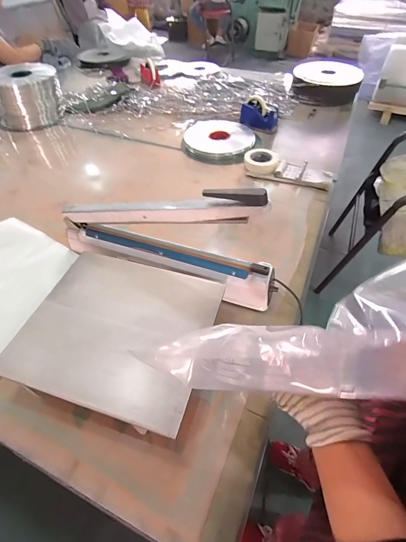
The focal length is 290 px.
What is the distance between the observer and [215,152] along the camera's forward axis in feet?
3.630

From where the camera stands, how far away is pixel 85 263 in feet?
2.097

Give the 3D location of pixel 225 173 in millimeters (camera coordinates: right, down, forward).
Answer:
(79, -347, 1031)

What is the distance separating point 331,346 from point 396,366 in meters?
0.040

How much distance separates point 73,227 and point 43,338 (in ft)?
0.963

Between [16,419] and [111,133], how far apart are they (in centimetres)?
112.7

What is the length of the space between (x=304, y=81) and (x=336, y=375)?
1.613 metres

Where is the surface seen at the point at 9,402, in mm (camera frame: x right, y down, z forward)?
(-350, 238, 523)

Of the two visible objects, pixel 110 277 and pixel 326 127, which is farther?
pixel 326 127

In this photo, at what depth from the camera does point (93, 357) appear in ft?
1.659

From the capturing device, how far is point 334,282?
158.7 centimetres

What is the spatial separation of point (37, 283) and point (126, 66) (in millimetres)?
1639

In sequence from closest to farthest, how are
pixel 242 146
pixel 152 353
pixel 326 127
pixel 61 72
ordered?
pixel 152 353, pixel 242 146, pixel 326 127, pixel 61 72

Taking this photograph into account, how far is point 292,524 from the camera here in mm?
765

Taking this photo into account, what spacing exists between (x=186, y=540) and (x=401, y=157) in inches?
65.16

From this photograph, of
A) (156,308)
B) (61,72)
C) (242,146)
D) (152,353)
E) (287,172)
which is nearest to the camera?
(152,353)

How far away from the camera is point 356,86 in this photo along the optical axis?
134.0cm

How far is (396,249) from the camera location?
1152 millimetres

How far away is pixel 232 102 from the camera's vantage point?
1301mm

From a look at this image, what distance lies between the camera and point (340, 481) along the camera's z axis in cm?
24.8

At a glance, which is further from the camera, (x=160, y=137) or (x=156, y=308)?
(x=160, y=137)

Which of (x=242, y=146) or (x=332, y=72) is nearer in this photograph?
(x=242, y=146)

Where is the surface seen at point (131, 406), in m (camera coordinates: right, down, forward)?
(-0.112, 0.210, 0.451)
